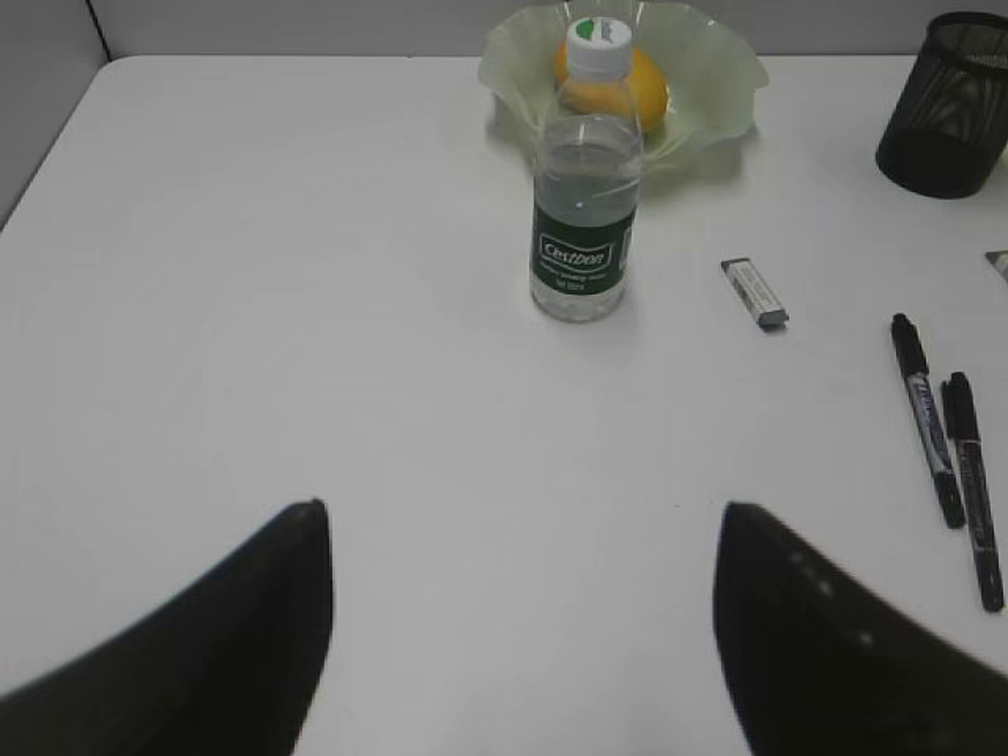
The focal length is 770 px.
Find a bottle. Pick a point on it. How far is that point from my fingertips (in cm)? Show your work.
Where the fingertips would meet: at (521, 580), depth ≈ 12.0 cm
Bottle: at (589, 148), depth ≈ 39.6 cm
Forward = object depth - fingertip depth = 39.6 - 12.0 = 27.6 cm
Right of the fingertips ≈ 4.1 cm
Down from the fingertips ≈ -13.9 cm
Total distance = √(forward² + right² + down²) = √(27.6² + 4.1² + (-13.9)²) = 31.2 cm
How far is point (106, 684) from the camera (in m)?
0.072
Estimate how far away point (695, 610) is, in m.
0.358
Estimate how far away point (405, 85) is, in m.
0.649
